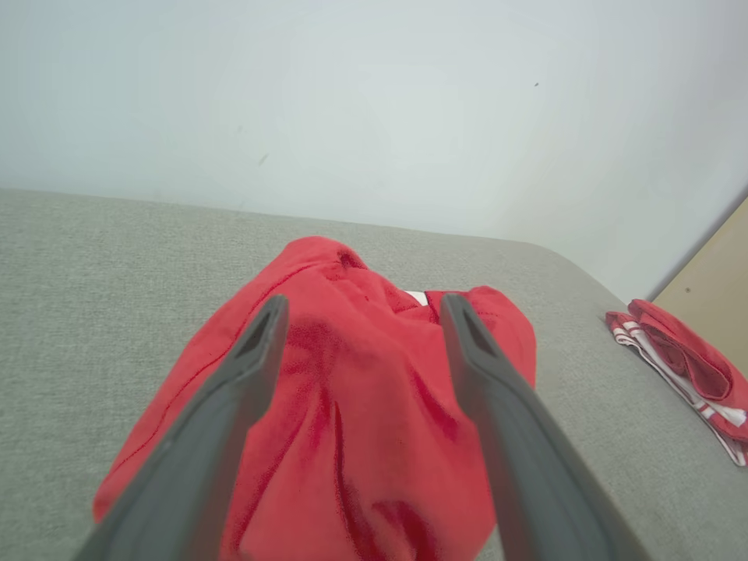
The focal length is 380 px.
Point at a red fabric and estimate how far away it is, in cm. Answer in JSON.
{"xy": [363, 488], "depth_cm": 10.8}
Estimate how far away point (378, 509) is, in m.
0.11
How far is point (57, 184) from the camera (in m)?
0.42
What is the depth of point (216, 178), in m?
0.48
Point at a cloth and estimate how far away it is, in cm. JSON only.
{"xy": [699, 372], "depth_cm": 34.2}
